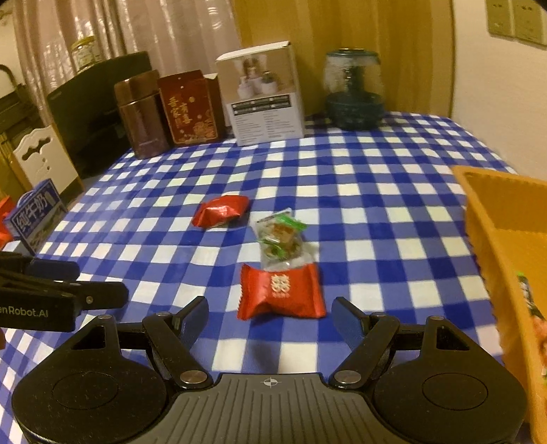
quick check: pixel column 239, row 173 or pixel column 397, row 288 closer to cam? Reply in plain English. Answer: Pixel column 397, row 288.
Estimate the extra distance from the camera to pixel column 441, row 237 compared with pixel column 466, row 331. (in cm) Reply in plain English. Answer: Depth difference is 8.5 cm.
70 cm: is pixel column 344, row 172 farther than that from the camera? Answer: No.
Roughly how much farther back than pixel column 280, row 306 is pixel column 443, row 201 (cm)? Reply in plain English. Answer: It's 9.4 cm deeper.
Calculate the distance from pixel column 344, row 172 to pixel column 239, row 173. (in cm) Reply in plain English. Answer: Close to 16.2 cm.
